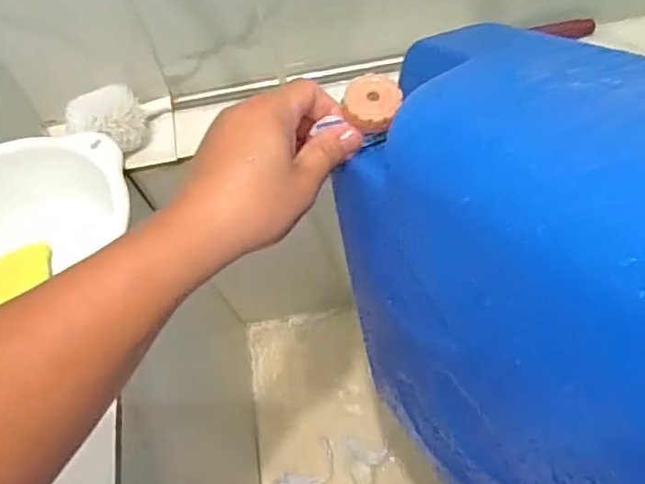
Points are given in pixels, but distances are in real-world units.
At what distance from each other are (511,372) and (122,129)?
516 mm

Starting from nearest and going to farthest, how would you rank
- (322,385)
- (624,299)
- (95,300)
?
(624,299)
(95,300)
(322,385)

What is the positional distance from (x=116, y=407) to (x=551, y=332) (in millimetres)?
426

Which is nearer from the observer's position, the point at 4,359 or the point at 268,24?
the point at 4,359

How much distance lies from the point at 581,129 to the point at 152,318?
21.9cm

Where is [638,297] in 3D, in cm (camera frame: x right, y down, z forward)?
(10.3, 1.8, 20.1)

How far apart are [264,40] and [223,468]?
56.3 centimetres

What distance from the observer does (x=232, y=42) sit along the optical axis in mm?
680

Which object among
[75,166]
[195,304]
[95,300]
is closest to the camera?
[95,300]

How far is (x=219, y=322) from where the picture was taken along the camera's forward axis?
92.7 centimetres

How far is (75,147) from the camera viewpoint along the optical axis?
603 millimetres

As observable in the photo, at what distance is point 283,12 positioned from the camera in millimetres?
655

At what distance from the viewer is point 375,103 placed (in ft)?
1.298

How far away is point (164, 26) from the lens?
65.2 centimetres

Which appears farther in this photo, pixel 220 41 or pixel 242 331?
pixel 242 331

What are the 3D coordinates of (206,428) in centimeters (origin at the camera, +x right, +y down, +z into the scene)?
(-15.1, 24.5, 84.6)

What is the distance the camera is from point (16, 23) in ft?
2.194

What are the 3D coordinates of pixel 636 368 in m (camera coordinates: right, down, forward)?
(0.105, 0.042, 0.207)

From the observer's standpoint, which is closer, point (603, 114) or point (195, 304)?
point (603, 114)

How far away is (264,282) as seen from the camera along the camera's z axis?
1.383 metres

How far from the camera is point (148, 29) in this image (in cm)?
65.0

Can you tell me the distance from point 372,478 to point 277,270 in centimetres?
59.4

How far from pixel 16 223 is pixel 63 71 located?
0.214 meters
